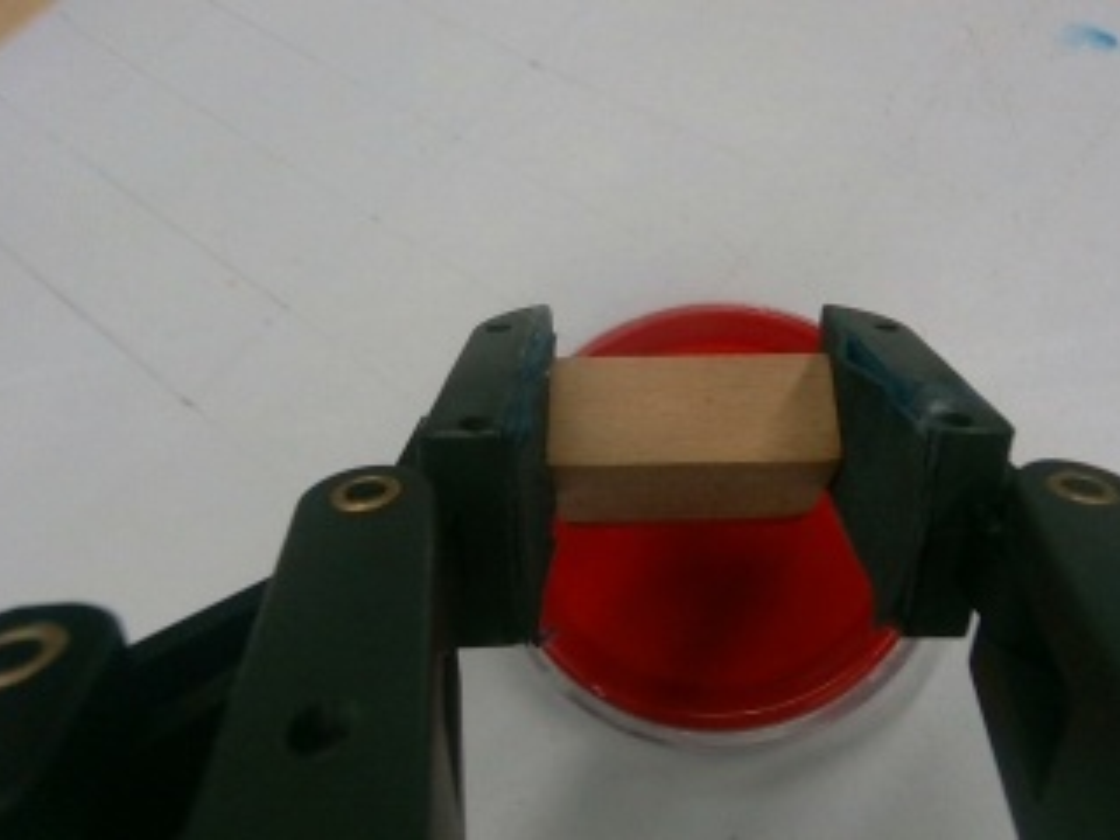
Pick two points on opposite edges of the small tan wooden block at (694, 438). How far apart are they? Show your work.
True size ≈ 2.0 cm
Opposite edges: (693, 353), (695, 518)
Size in the image = √((695 - 693)² + (518 - 353)²) = 165 px
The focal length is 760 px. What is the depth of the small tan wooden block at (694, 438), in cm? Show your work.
Depth = focal length · true size / size in the image = 760 · 2.0 / 165 = 9.2 cm
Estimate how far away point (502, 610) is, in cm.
7.4
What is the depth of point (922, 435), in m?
0.070
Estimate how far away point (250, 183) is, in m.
0.195
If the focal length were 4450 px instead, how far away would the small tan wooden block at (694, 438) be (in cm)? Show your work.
Depth = focal length · true size / size in the image = 4450 · 2.0 / 165 = 53.9 cm
